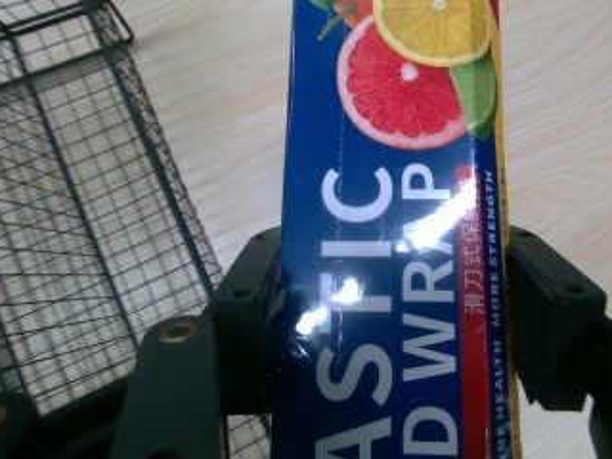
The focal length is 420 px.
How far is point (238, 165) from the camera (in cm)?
30.7
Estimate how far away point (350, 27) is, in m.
0.093
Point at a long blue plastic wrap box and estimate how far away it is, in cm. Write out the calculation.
Pixel: (393, 240)
Edges: (282, 229), (507, 229)
Size in the image = 507 - 282 = 225 px
Real size ≈ 4.7 cm
Distance = focal length · real size / size in the image = 420 · 4.7 / 225 = 8.8 cm
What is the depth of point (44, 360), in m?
0.274
